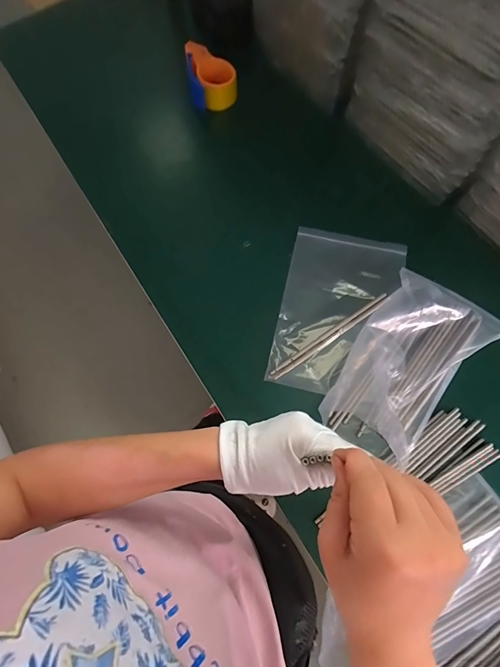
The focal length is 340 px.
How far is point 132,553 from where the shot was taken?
0.268 metres

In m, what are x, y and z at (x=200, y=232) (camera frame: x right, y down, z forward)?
(-0.199, -0.410, 1.368)

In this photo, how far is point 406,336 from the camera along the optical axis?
534mm

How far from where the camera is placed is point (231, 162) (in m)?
1.117

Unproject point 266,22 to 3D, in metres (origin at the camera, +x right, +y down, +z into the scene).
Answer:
(0.035, -0.656, 0.711)

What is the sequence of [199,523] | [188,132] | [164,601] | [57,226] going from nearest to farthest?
[164,601] < [199,523] < [188,132] < [57,226]

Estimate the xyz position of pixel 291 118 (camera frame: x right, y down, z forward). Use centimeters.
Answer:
(11.7, -60.6, 95.1)

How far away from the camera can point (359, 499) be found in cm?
19.5

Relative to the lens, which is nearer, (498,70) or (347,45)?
(498,70)

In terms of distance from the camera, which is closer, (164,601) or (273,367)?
(164,601)

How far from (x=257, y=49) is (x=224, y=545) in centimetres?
100.9

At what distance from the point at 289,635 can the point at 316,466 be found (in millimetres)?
220

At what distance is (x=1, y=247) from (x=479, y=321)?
178.9cm

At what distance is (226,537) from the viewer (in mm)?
353

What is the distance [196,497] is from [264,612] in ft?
0.430

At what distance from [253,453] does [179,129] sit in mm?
1087

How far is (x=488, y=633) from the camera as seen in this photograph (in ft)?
1.346

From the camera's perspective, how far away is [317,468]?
0.275 meters

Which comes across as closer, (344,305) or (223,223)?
(344,305)

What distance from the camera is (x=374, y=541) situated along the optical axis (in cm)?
17.9

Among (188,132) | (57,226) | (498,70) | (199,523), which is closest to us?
(199,523)

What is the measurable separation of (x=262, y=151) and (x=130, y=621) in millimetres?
1162

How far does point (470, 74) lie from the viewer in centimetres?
44.6
